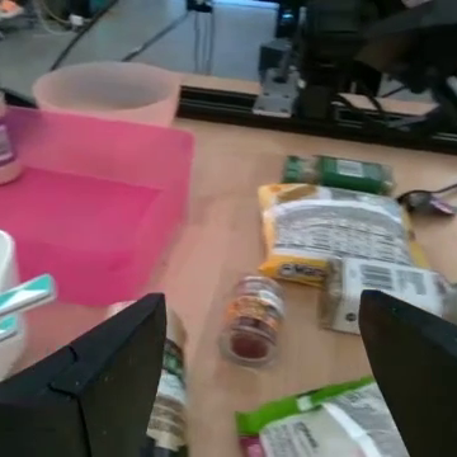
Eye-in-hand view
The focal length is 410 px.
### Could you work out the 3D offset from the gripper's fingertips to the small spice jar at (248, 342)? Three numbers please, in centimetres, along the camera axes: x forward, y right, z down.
(15.7, 0.7, 5.2)

